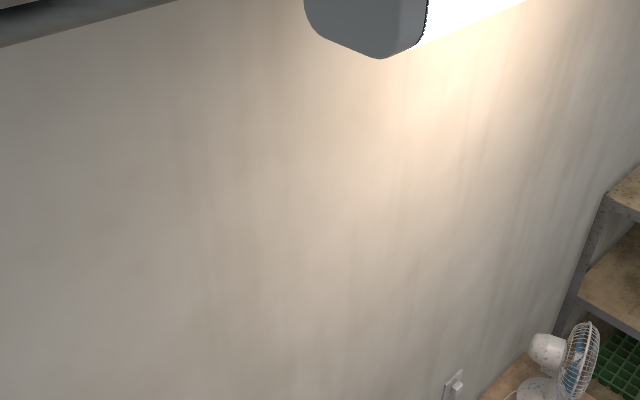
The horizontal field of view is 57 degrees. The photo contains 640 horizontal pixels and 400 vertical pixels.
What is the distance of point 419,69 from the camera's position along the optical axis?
90.6 cm

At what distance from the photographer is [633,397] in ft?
7.884

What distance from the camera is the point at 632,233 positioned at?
257.6cm

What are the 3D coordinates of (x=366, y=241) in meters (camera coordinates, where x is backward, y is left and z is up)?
(-1.033, -0.081, -0.073)

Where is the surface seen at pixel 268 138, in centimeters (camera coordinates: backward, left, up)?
(-74.2, 6.5, 7.7)

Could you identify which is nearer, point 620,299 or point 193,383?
point 193,383

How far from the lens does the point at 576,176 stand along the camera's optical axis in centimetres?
171.8

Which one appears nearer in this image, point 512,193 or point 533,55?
point 533,55

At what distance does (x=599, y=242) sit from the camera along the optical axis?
2.323 m

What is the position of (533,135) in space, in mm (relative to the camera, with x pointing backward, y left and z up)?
(-1347, -486, 147)

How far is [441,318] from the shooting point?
4.823 feet

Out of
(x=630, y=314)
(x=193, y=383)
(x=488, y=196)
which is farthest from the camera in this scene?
(x=630, y=314)

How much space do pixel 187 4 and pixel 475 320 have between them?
1.342 meters

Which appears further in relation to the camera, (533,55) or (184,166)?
(533,55)

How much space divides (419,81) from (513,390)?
157.5 cm

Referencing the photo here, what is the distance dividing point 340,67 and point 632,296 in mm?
1988

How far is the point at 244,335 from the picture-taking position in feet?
2.961

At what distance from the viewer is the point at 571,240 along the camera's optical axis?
2.009 metres

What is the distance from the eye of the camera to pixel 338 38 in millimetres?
312

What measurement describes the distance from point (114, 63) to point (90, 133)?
0.071 m

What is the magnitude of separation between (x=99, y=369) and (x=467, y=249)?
2.977 feet

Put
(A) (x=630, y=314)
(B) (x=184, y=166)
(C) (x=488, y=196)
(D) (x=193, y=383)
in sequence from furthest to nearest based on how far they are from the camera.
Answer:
(A) (x=630, y=314), (C) (x=488, y=196), (D) (x=193, y=383), (B) (x=184, y=166)

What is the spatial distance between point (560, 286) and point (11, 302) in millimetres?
2023
